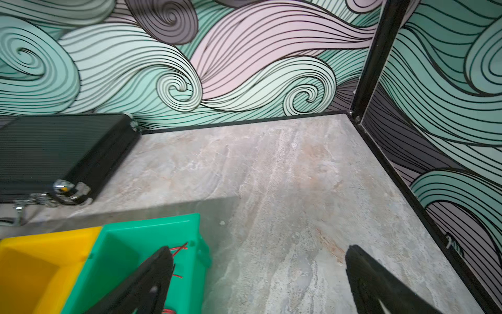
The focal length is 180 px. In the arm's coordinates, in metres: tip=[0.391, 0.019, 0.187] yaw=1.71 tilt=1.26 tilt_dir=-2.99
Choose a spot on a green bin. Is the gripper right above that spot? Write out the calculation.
Green bin: at (152, 230)
Spot straight below the gripper: (264, 307)
Offset right in the picture: about -0.134 m
Offset up in the picture: about 0.063 m
Picture right, in the arm's axes = (cos(yaw), sin(yaw)) = (cos(1.71), sin(1.71)) = (-0.139, 0.990)
Picture up, in the arm's axes = (-sin(yaw), cos(yaw)) = (-0.990, -0.139)
Move = offset right * picture right + offset up * picture up = -0.134 * (-0.139, 0.990) + 0.063 * (-0.990, -0.139) = (-0.044, -0.141) m
Target = tip + move = (0.391, 0.019) + (-0.044, -0.141) = (0.347, -0.122) m
Length of the move = sqrt((-0.044)^2 + (-0.141)^2) = 0.148 m
Lined up (within 0.02 m)? 0.148 >= 0.02, so no
